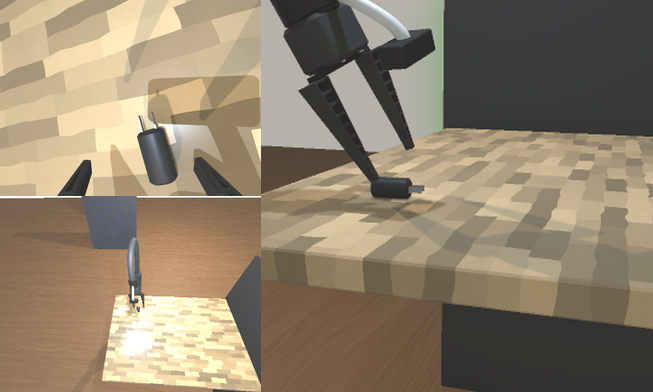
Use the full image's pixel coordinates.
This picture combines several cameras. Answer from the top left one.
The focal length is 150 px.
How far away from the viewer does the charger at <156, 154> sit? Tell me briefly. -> It's about 0.125m away.
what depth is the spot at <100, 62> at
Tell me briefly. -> Its depth is about 0.174m.
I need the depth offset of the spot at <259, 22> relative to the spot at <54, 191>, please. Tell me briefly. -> About -0.053m.
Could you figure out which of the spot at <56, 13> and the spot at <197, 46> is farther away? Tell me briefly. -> The spot at <56, 13> is farther.
